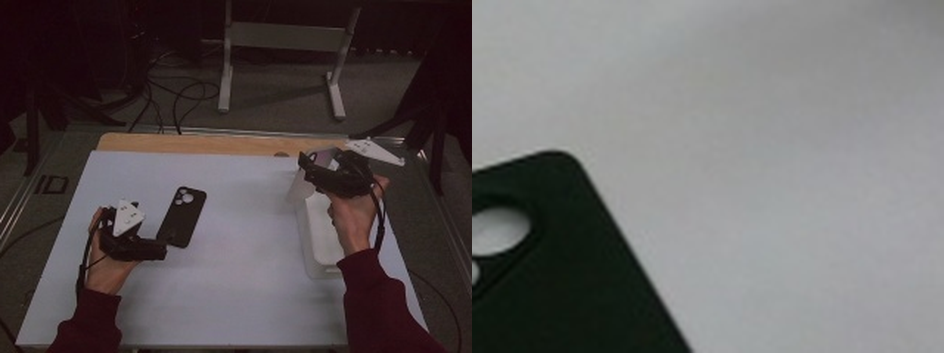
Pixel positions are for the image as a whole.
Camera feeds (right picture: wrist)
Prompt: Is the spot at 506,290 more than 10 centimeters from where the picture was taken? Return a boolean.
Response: true

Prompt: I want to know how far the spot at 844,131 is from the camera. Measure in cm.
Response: The spot at 844,131 sits about 32.1 centimeters away.

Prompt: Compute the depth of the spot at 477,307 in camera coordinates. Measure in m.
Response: Roughly 0.231 meters.

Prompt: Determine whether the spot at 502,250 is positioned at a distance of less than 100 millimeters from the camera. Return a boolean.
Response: false

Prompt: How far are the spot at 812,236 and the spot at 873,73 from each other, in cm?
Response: roughly 10.0 centimeters

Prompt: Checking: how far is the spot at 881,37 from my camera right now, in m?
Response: About 0.370 meters from the camera.

